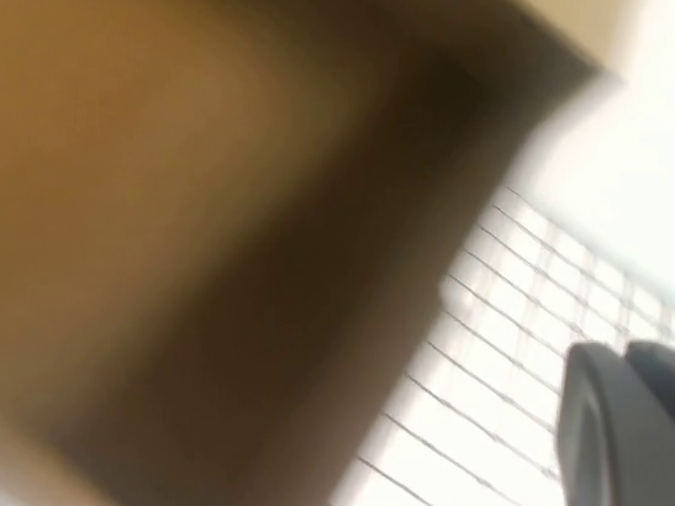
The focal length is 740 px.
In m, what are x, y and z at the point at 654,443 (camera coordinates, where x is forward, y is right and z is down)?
(0.065, 0.027, 0.017)

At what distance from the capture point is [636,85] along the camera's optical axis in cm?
62.8

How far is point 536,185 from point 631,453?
69.3 cm

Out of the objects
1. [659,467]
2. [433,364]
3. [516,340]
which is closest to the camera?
[659,467]

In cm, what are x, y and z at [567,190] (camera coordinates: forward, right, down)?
(71.8, 22.0, -6.0)

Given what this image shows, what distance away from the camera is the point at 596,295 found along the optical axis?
71.0 cm

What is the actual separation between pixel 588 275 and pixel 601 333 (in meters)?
0.066

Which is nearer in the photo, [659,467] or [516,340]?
[659,467]

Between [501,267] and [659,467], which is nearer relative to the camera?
[659,467]

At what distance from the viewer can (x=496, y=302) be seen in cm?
63.6

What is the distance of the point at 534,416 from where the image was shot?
580 mm

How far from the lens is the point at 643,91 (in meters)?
0.629

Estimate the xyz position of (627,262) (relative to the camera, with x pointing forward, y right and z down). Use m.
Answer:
(0.746, 0.287, 0.009)

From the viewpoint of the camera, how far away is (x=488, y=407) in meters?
0.561

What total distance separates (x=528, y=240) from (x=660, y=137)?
0.144 m

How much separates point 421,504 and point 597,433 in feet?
1.359

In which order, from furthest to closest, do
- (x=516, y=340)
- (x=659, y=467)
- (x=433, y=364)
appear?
(x=516, y=340)
(x=433, y=364)
(x=659, y=467)

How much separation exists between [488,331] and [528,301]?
0.068 m

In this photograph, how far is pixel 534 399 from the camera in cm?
59.0

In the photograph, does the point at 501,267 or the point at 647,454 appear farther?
the point at 501,267

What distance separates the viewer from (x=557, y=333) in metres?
0.650

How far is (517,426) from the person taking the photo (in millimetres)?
565

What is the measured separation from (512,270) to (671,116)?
0.603ft
